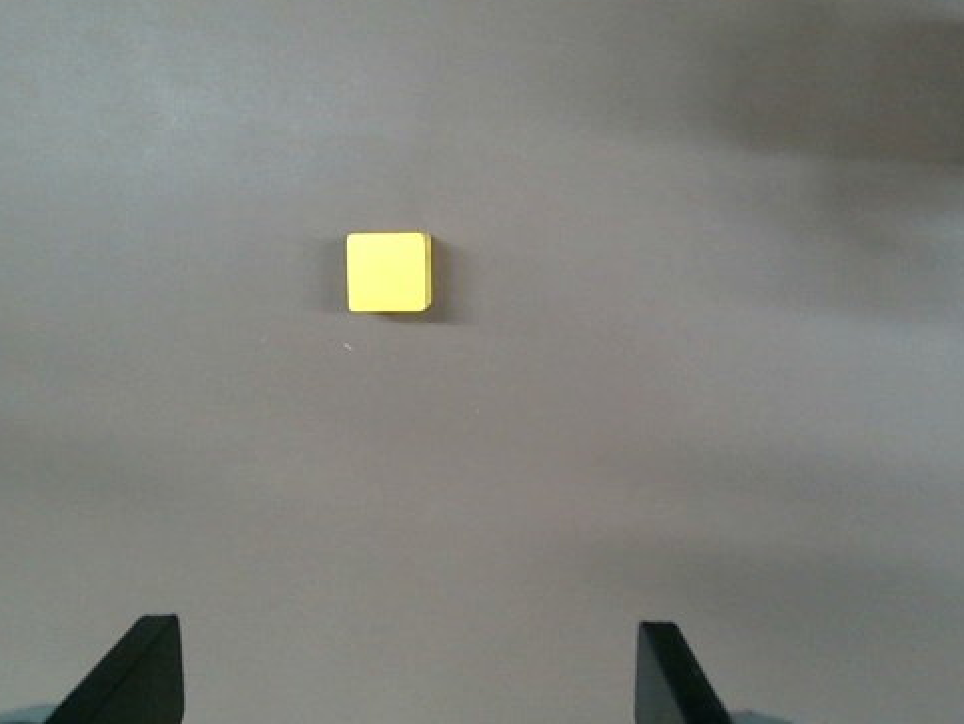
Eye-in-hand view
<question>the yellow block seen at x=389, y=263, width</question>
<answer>52 mm</answer>
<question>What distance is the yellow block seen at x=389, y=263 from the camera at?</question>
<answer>487 mm</answer>
